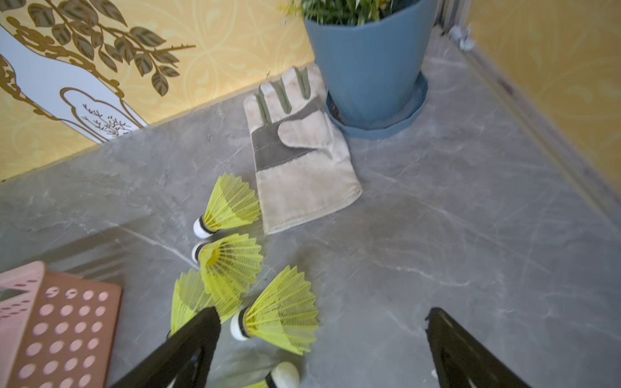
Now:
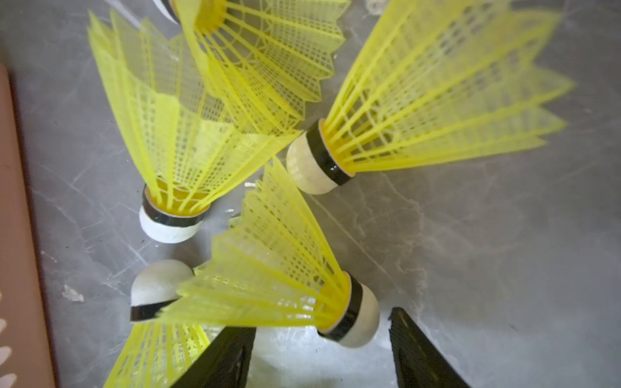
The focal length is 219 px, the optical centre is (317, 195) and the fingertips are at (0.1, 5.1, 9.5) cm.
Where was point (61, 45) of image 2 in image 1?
[147, 272]
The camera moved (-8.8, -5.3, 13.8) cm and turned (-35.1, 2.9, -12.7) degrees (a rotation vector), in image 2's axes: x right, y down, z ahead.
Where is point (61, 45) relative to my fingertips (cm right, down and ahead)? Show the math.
Same point in image 1: (147, 272)
Lens distortion: small, but non-square pixels can throw off triangulation
Depth ≈ 12.0 cm
Right of the camera ≈ -14.1 cm
Down from the camera ≈ -7.7 cm
From the fingertips = (right, down, depth) - fingertips = (-14.1, -7.7, 12.0) - (0.1, 5.1, 9.5) = (-14.2, -12.8, 2.5) cm
Would the fingertips close on that exact spot? no
